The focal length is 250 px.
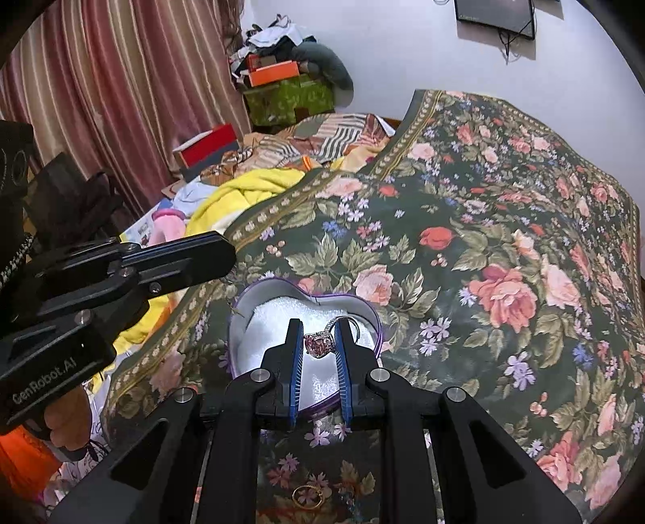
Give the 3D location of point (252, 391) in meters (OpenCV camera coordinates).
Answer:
(-0.020, 0.040, 0.071)

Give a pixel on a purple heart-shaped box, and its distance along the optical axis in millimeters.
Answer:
[263,288], 178 millimeters

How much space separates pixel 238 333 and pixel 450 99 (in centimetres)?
64.2

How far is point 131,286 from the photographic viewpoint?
6.8 centimetres

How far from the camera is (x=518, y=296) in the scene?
0.142m

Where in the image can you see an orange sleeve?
(24,462)

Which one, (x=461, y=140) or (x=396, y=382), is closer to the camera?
(x=396, y=382)

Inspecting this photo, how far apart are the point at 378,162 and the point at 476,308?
36.1cm

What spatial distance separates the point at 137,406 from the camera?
171mm

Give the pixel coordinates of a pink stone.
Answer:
(320,345)

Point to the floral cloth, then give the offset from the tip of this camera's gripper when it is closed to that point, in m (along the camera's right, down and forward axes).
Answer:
(504, 225), offset (0.185, -0.077, 0.061)

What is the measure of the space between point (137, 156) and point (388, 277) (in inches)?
64.30

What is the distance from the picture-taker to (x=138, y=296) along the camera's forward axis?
0.228 ft

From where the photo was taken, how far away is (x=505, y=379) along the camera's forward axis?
117mm

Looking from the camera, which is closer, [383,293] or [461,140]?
[383,293]

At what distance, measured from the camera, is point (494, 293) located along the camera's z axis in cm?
14.9

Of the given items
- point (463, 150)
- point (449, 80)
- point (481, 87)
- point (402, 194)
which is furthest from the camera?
point (449, 80)

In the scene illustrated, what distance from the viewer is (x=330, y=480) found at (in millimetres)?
113

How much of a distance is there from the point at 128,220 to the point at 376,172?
1599 mm

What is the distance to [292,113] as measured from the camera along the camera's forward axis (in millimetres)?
1256

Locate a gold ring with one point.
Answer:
(307, 495)

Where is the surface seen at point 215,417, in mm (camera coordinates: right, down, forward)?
(-31, 47, 63)
